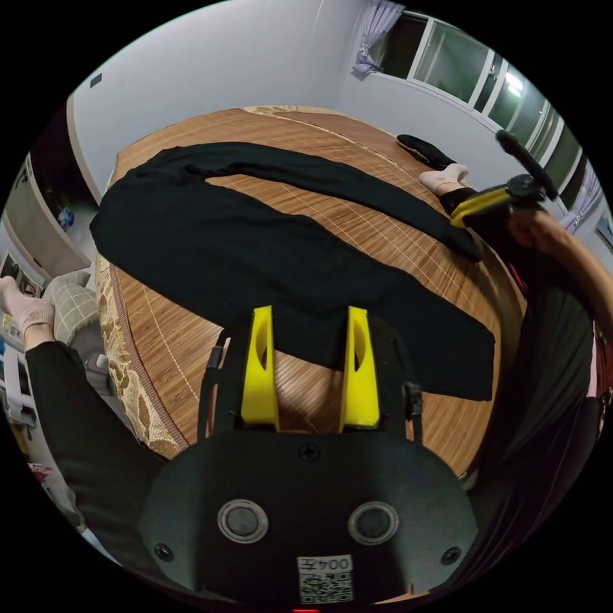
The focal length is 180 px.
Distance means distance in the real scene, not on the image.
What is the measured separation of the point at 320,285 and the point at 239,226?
0.166 metres

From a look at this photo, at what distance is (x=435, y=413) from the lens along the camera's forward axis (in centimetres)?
20.4

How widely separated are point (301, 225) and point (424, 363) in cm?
29.3

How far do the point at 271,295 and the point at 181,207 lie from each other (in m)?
0.273

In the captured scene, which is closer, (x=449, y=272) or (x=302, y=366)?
(x=302, y=366)

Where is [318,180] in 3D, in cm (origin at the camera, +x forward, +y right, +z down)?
(36.0, 2.5, -31.0)

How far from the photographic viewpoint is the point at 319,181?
1.178 ft

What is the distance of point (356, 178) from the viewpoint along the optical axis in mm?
396

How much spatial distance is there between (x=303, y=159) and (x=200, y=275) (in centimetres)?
43.5

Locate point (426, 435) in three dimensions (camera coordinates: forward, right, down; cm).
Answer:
(19.0, 17.1, 17.8)

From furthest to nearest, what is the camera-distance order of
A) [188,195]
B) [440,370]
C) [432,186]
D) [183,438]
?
[432,186]
[188,195]
[440,370]
[183,438]

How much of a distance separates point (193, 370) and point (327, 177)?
18.87 inches

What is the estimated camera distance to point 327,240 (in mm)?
283

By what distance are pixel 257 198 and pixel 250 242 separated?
0.438 ft

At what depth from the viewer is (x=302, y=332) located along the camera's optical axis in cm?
21.6

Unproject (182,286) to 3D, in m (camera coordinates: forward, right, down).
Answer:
(0.210, -0.172, -0.035)

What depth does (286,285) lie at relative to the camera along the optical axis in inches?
9.32

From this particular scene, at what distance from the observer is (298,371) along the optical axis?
0.198 metres

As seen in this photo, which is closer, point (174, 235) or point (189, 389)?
point (189, 389)

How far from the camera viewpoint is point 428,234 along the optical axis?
369mm

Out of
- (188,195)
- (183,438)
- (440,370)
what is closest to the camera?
(183,438)

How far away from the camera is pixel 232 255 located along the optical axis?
0.787ft

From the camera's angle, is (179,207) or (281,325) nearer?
(281,325)
